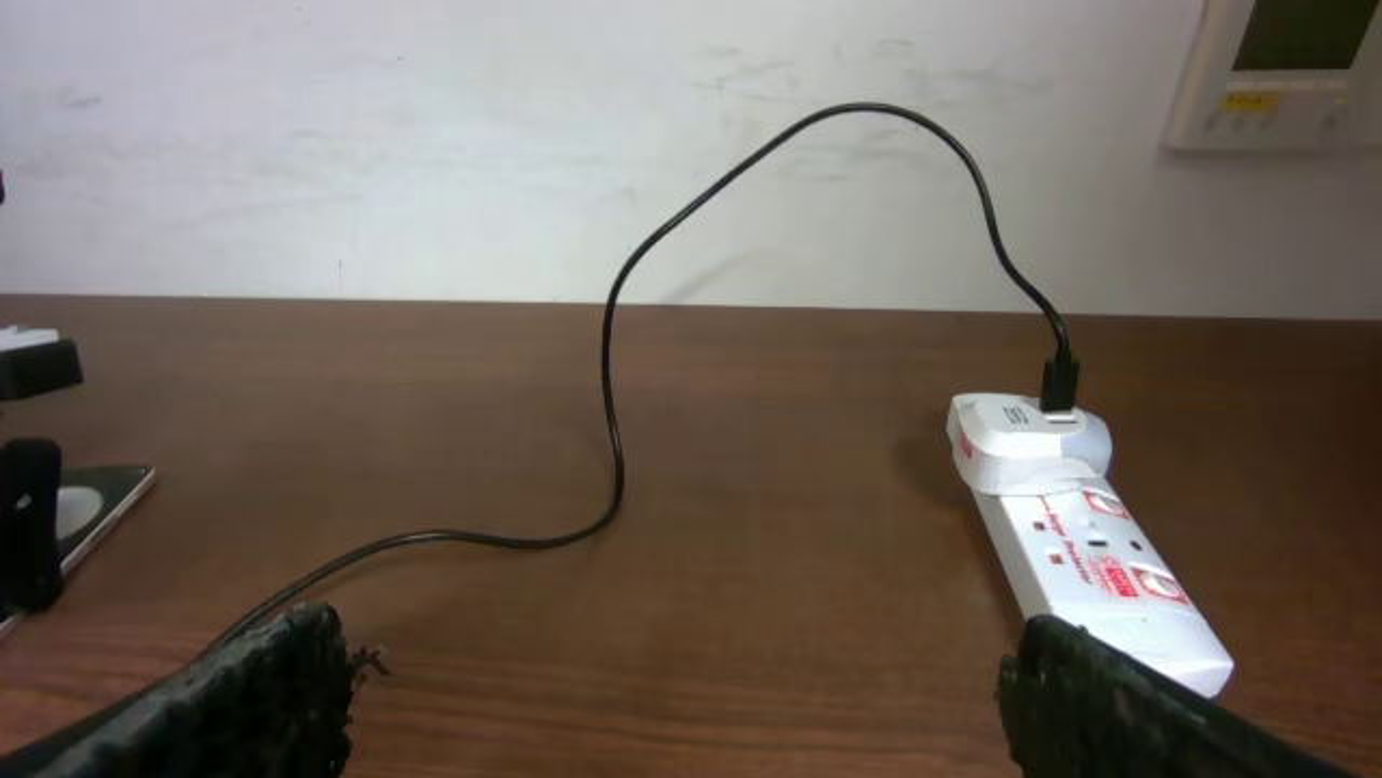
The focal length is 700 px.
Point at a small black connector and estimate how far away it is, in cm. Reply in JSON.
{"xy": [1063, 368], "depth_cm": 34.3}
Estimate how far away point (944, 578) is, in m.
0.338
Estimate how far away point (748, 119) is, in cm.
54.8
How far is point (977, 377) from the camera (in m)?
0.511
